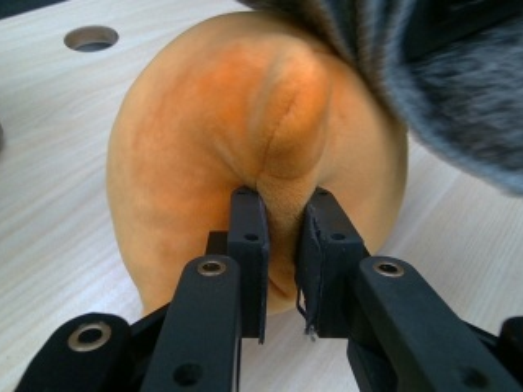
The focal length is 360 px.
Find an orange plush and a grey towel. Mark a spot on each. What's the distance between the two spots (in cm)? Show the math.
Orange plush: pixel (249, 111), depth ≈ 8.6 cm
Grey towel: pixel (492, 97), depth ≈ 9.1 cm
Gap across the image ≈ 6.3 cm
Depth gap = 9.1 − 8.6 = 0.5 cm
Total distance = √(gap across the image² + depth gap²) = √(6.3² + 0.5²) = 6.3 cm
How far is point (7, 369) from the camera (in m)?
0.159
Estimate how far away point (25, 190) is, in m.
0.221
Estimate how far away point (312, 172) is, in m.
0.091
